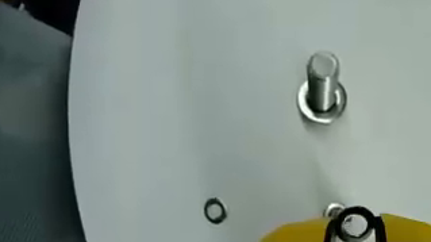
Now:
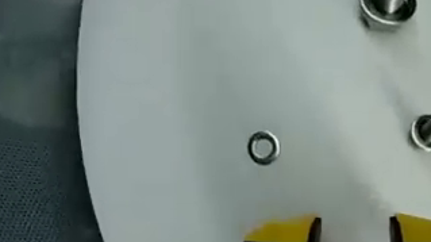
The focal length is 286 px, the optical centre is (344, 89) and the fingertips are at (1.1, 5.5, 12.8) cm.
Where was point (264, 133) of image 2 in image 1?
[216, 200]
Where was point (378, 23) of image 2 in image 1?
[312, 120]
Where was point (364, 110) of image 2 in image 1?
[294, 192]
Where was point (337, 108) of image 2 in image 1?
[272, 188]
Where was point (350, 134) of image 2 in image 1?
[282, 210]
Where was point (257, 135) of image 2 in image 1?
[210, 201]
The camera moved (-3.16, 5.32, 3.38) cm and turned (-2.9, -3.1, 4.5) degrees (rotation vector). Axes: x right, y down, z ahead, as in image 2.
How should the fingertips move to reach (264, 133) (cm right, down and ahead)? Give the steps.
In image 1: (216, 200)
Lens distortion: too large to triangulate
Estimated depth ~ 15.7 cm
Right of the camera ~ -4.6 cm
Down from the camera ~ 2.5 cm
From the fingertips = (right, down, depth) - fingertips = (-4.6, 2.5, 15.7) - (1.1, 5.5, 12.8) = (-5.7, -3.0, 2.9) cm
Between the fingers? no
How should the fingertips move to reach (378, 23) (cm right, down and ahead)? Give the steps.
In image 1: (312, 120)
Lens distortion: small
With the camera's turn undone = (312, 120) rotated by (2.9, 3.1, -4.5) degrees = (330, 107)
Shift in y = 107 - 23 = 84 px
Pixels from centre = 107 - 89 = 18 px
Depth = (focal length * move down - pixels from centre * move ahead) / shift = (286 * 5.32 - 18 * 3.38) / 84 = (1521.52 - 60.84) / 84 = 1460.68 / 84 = 17.4 cm
Right of the camera = (x - centre x) * depth / focal length = (378 - 344) * 17.4 / 286 = 2.1 cm
Down from the camera = (y - centre y) * depth / focal length = (23 - 89) * 17.4 / 286 = -4.0 cm
From the fingertips = (right, down, depth) - fingertips = (2.1, -4.0, 17.4) - (1.1, 5.5, 12.8) = (1.0, -9.5, 4.6) cm
Between the fingers? no
